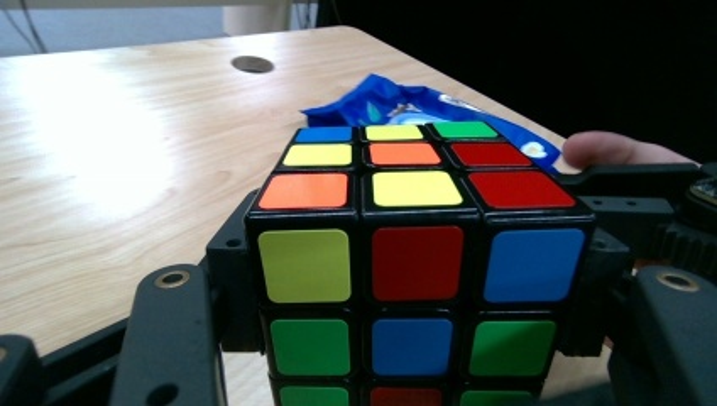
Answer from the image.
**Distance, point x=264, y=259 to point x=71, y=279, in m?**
approximately 0.19 meters

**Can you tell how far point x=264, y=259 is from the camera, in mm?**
approximately 66 millimeters

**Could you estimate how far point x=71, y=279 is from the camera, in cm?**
approximately 19 centimeters

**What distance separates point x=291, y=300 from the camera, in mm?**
approximately 69 millimeters

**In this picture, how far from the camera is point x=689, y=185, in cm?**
approximately 13 centimeters

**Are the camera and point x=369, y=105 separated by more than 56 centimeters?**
no

